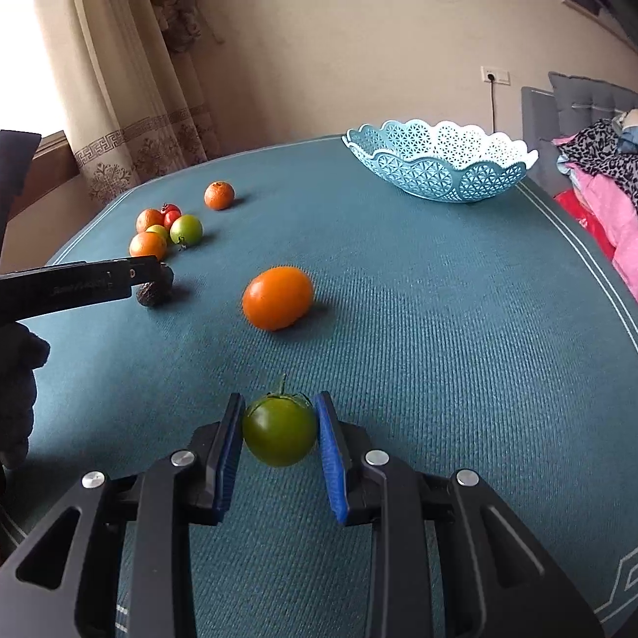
If a ripple spread out evenly in all directions from the camera, which object would it pass first, the oval orange fruit near [277, 297] or the small green tomato near [279, 432]? the small green tomato
If the photo is cropped starting at the upper edge, would the oval orange fruit near [277, 297] be removed before the small green tomato near [279, 432]? yes
Would the oval orange fruit near [277, 297] lead if the oval orange fruit near [277, 297] and the small green tomato near [279, 432] got reeled in toward the camera together? no
